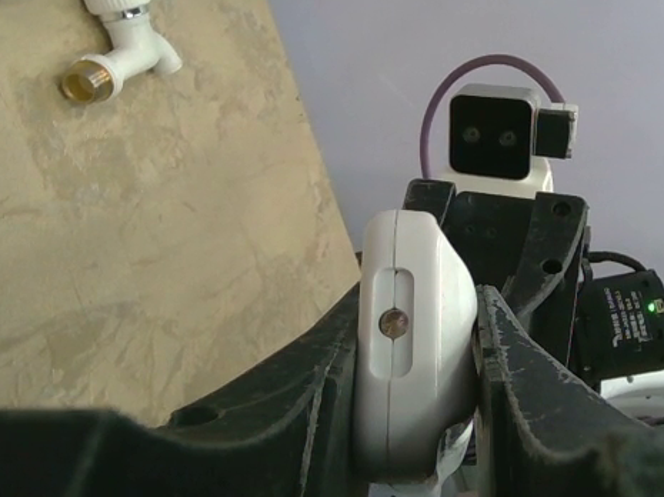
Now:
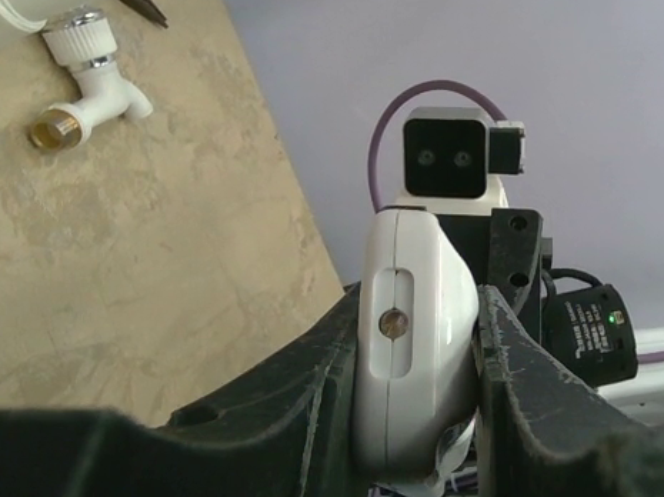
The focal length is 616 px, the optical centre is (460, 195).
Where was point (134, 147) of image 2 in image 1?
[161, 103]
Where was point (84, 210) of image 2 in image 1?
[112, 166]
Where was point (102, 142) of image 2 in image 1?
[130, 96]
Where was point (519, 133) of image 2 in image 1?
[568, 116]
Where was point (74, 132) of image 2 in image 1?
[106, 85]
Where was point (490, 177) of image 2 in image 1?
[535, 159]
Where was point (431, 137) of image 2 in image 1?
[478, 115]
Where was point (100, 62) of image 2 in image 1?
[133, 13]
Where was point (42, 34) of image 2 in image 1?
out of view
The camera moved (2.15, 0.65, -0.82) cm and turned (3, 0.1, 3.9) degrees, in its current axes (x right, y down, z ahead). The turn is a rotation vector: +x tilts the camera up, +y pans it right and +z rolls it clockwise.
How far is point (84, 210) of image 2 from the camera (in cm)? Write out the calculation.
Match in image 1: (112, 166)
Lens distortion: small
Corrected for the turn = (112, 166) rotated by (-3, -0.1, -3.9) degrees = (111, 222)
Parallax in x = 111 - 84 = 27 px
Pixels from centre = 111 - 460 = -349 px
Depth = (focal length * move right - pixels from centre * move ahead) / parallax = (616 * 2.15 - (-349) * (-0.82)) / 27 = (1324.4 - 286.18) / 27 = 1038.22 / 27 = 38.5 cm
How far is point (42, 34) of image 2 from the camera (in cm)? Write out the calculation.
Match in image 1: out of view, so can't triangulate
Estimated depth: about 38.1 cm
